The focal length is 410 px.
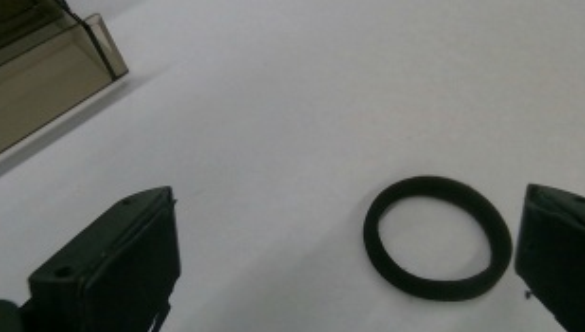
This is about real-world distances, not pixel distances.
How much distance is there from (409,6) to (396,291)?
141 millimetres

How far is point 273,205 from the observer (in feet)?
0.492

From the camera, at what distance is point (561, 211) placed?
0.077 meters

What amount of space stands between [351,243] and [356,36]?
10.2cm

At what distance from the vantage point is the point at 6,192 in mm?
154

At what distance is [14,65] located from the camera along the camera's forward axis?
182 millimetres

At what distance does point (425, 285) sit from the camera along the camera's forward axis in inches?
5.16

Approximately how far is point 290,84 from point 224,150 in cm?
4.2

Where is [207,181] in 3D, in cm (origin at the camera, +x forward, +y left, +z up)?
(15.6, 3.2, -0.6)

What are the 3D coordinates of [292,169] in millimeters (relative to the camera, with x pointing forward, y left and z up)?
(158, 0, -2)

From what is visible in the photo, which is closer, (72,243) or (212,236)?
(72,243)

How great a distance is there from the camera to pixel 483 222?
144 millimetres

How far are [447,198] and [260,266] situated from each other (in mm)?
73

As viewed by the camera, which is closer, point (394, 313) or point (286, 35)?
point (394, 313)

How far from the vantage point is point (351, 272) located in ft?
0.449

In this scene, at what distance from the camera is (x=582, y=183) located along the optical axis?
0.501 ft

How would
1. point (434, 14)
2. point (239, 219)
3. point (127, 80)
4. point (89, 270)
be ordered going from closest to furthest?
point (89, 270)
point (239, 219)
point (127, 80)
point (434, 14)
